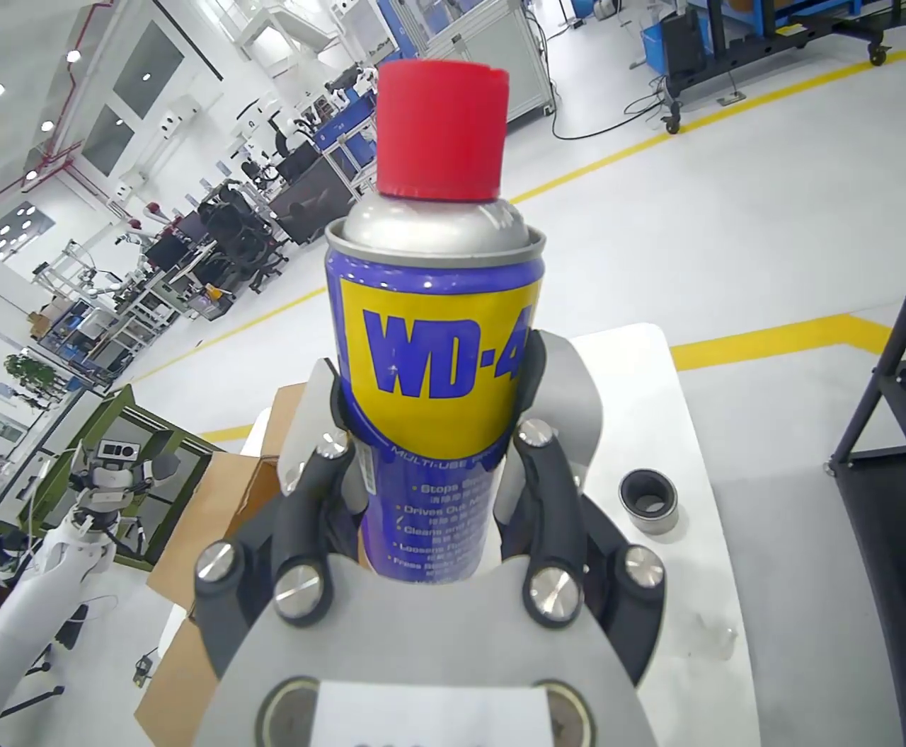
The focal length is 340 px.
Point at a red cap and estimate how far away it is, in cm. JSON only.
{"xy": [442, 112], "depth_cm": 7.1}
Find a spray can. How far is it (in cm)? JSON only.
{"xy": [435, 268], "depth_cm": 7.6}
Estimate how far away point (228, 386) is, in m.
2.836
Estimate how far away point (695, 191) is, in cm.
146.3
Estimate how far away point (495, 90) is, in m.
0.072
